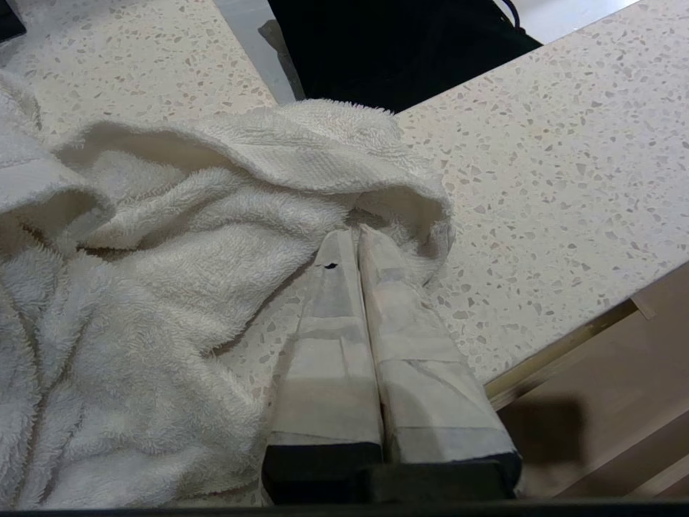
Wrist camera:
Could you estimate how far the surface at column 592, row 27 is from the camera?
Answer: Somewhere near 261 millimeters.
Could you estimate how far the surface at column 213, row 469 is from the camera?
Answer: Somewhere near 164 millimeters.
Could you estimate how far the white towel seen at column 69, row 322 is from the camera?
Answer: Somewhere near 154 millimeters.
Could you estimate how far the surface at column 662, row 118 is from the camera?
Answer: Somewhere near 243 millimeters.
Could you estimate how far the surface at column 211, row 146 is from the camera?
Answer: Somewhere near 175 millimeters.
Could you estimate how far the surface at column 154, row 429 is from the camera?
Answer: Somewhere near 162 millimeters.
